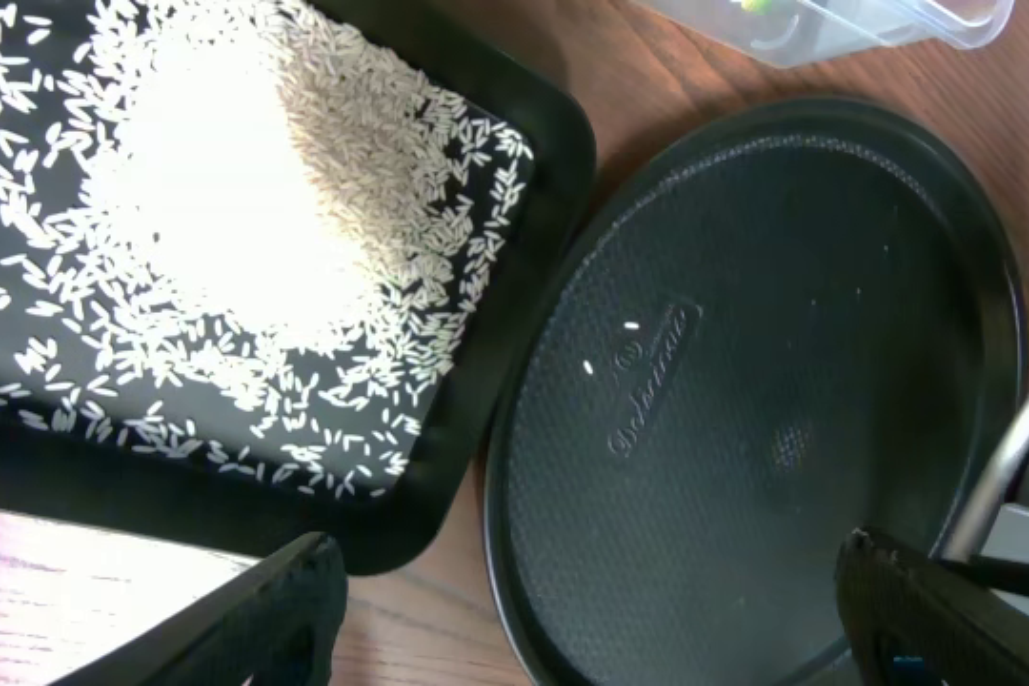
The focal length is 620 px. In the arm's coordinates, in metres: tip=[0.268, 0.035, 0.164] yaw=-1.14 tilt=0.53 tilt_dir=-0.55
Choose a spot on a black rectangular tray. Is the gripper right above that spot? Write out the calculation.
Black rectangular tray: pixel (58, 477)
Going straight down, the gripper lands at: (400, 359)
Error right in the picture: about -0.112 m
Error up in the picture: about -0.028 m
Picture right, in the arm's axes = (cos(yaw), sin(yaw)) = (cos(-1.14), sin(-1.14)) = (0.418, -0.909)
Picture up, in the arm's axes = (-sin(yaw), cos(yaw)) = (0.909, 0.418)
Move = error right * picture right + error up * picture up = -0.112 * (0.418, -0.909) + (-0.028) * (0.909, 0.418) = (-0.072, 0.090) m
Target = tip + move = (0.268, 0.035) + (-0.072, 0.090) = (0.196, 0.125) m
Length of the move = sqrt((-0.072)^2 + 0.090^2) = 0.115 m
Lined up (within 0.02 m)? 0.115 >= 0.02, so no
